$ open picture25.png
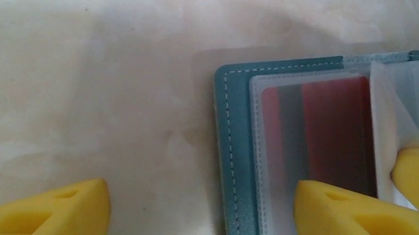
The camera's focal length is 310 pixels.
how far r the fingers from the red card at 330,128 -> ~6 cm
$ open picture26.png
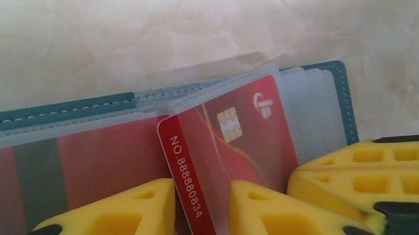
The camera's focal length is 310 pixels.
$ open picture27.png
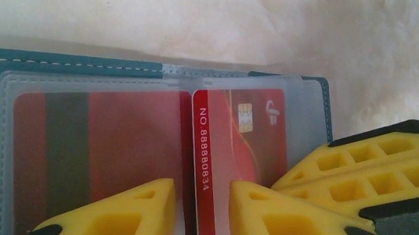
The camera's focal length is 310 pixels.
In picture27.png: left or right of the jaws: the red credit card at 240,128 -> Right
